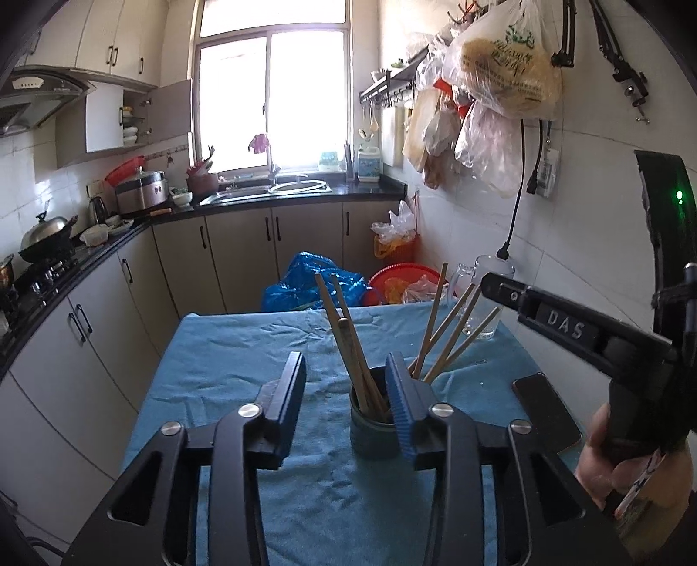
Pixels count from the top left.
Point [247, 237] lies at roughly 52.4 inches from the camera.
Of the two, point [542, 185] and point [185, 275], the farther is point [185, 275].
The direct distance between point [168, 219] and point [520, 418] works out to 63.9 inches.
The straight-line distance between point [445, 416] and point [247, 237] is 55.5 inches.
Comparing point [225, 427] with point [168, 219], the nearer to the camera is point [225, 427].
